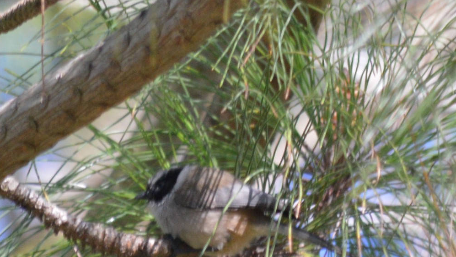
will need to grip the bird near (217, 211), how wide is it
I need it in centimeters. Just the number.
4.7
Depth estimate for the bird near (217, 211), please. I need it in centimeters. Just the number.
52.0
